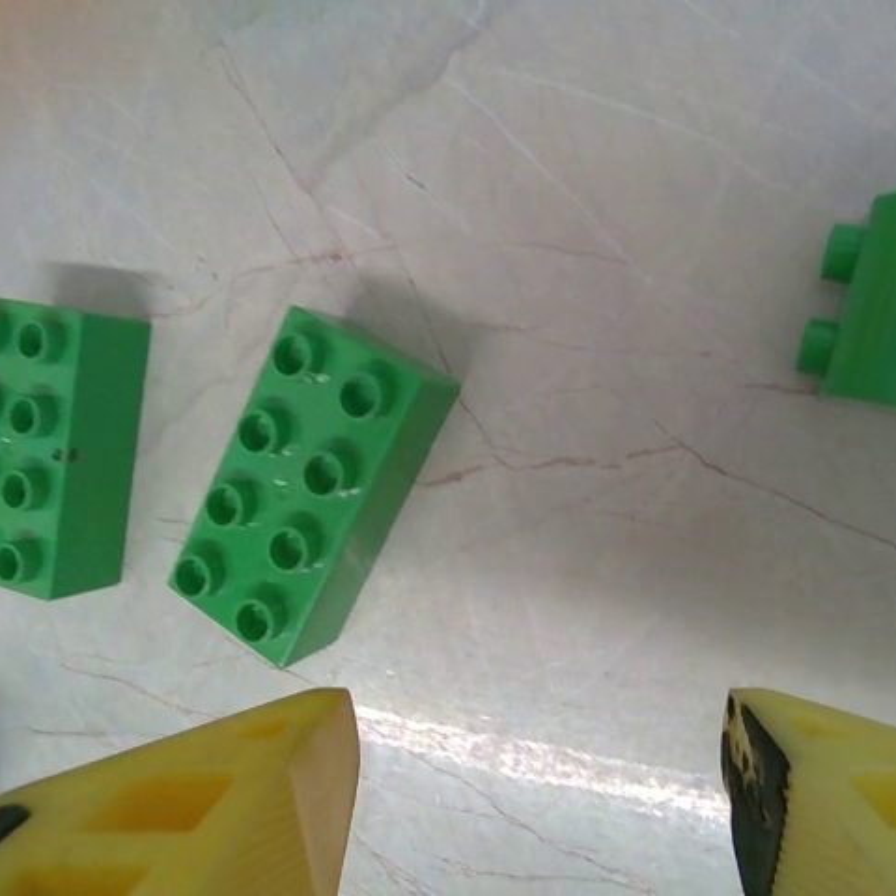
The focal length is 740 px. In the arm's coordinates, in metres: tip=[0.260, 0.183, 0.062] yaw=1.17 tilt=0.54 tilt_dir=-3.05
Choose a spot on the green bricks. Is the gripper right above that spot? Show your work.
Green bricks: at (42, 448)
Where the gripper would land: (609, 635)
Gap right in the picture ≈ -0.119 m
Gap up in the picture ≈ 0.038 m
Picture right, in the arm's axes = (cos(yaw), sin(yaw)) = (cos(1.17), sin(1.17)) = (0.390, 0.921)
Picture up, in the arm's axes = (-sin(yaw), cos(yaw)) = (-0.921, 0.390)
Move = gap right × picture right + gap up × picture up = -0.119 × (0.390, 0.921) + 0.038 × (-0.921, 0.390) = (-0.081, -0.095) m
Target = tip + move = (0.260, 0.183) + (-0.081, -0.095) = (0.179, 0.088) m
Distance to move = √((-0.081)² + (-0.095)²) = 0.125 m
Lined up (within 0.02 m)? 0.125 ≥ 0.02, so no
